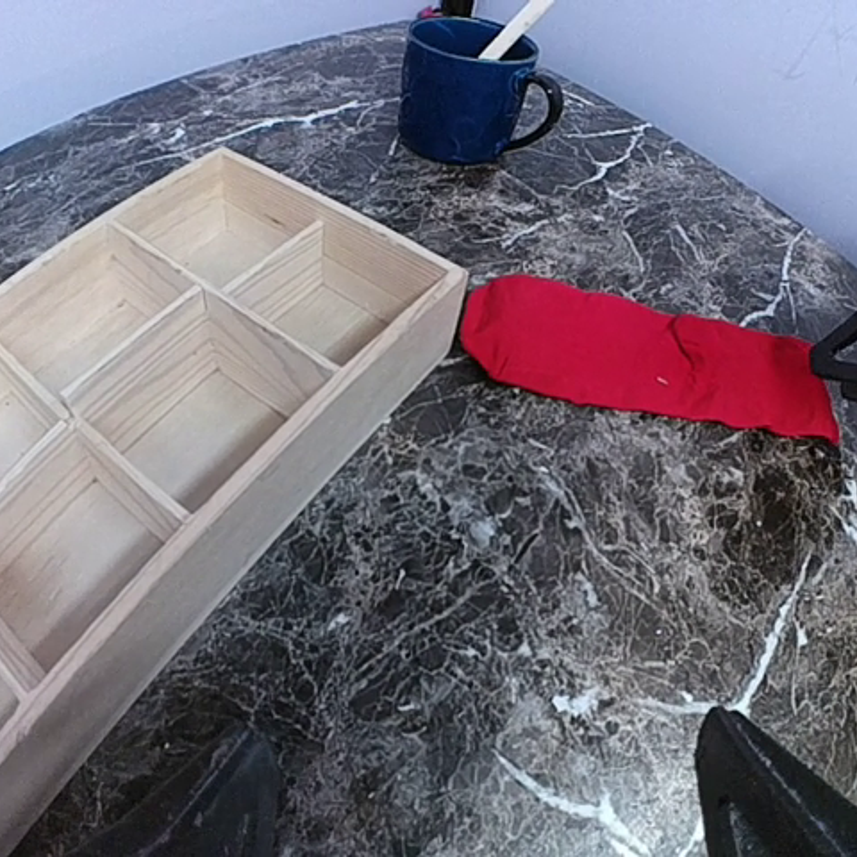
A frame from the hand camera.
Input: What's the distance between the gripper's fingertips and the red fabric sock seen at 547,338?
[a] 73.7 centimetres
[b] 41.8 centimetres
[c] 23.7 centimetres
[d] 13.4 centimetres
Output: c
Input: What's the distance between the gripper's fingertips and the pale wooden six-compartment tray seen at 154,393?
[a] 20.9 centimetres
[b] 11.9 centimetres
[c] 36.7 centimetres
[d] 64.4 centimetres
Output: a
